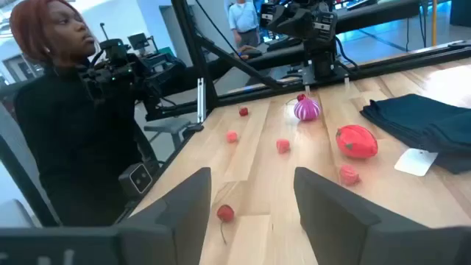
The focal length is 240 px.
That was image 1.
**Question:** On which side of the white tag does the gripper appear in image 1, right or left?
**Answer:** Left.

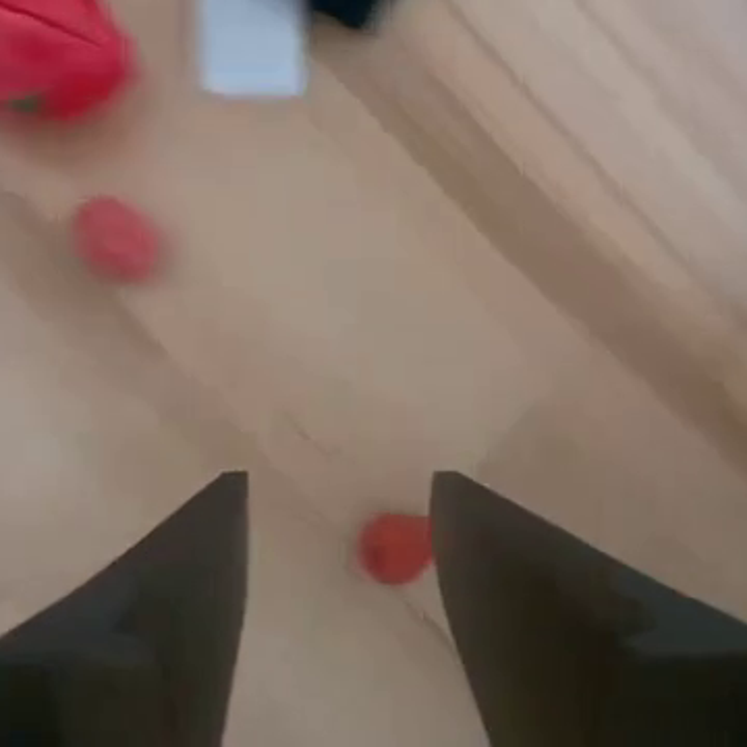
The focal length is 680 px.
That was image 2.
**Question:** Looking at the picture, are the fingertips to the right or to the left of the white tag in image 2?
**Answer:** Right.

